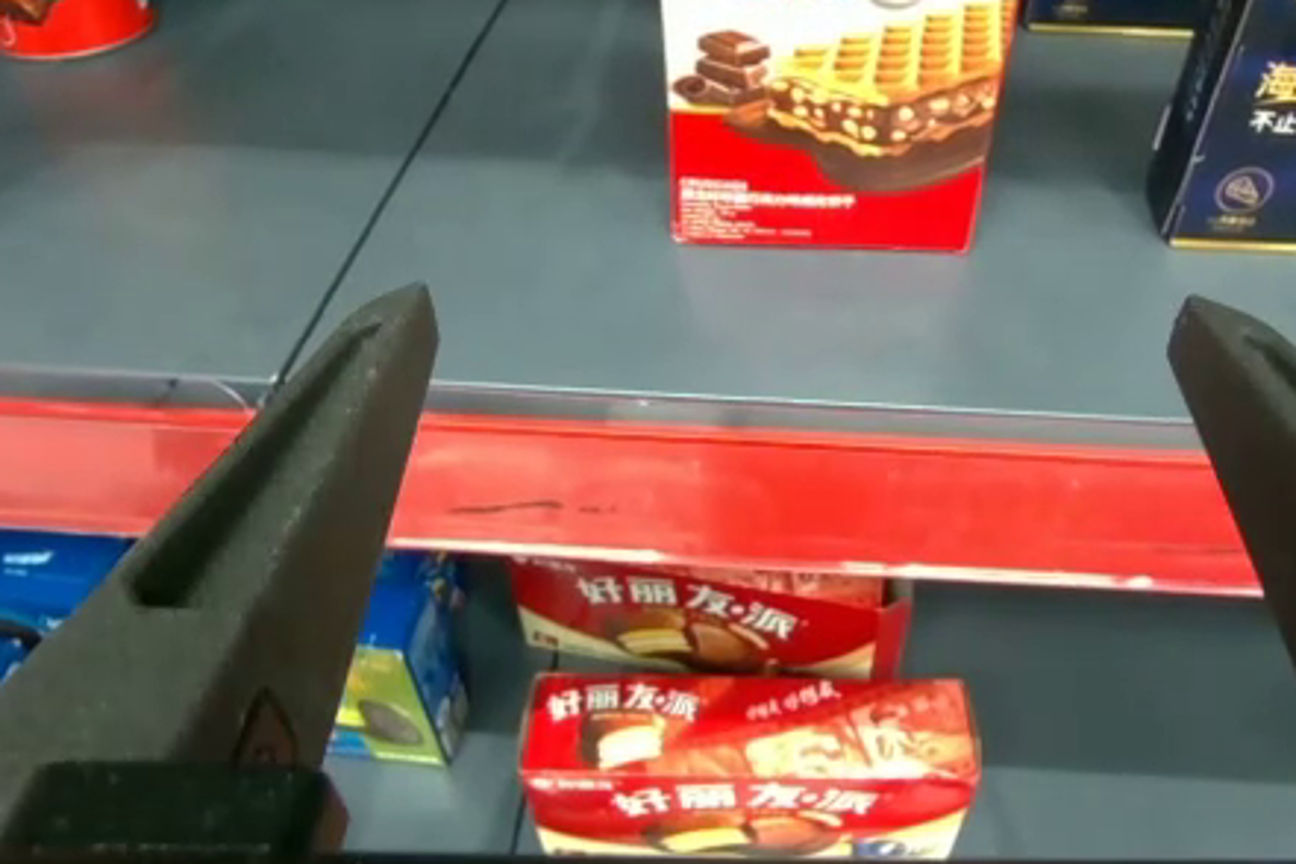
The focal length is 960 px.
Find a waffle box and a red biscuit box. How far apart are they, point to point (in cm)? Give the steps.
Waffle box: pixel (718, 765), depth ≈ 50.6 cm
Red biscuit box: pixel (756, 624), depth ≈ 59.5 cm
Offset in the image plane ≈ 5.4 cm
Depth offset = 59.5 − 50.6 = 8.9 cm
Total distance = √(offset in the image plane² + depth offset²) = √(5.4² + 8.9²) = 10.4 cm
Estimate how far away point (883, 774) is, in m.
0.51
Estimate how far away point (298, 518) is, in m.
0.09
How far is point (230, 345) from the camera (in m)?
0.28
